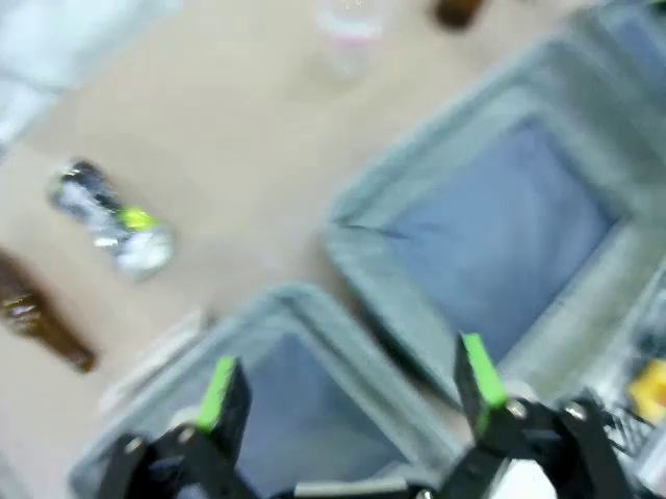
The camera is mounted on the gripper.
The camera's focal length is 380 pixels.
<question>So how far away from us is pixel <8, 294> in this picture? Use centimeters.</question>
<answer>25.9cm</answer>
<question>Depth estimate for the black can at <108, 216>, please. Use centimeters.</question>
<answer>27.6cm</answer>
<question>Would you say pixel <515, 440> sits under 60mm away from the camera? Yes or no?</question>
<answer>no</answer>
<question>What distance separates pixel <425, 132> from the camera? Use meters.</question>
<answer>0.261m</answer>
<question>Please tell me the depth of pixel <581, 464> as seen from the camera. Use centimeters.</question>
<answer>6.9cm</answer>
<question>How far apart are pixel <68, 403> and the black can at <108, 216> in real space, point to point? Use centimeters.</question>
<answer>20.1cm</answer>
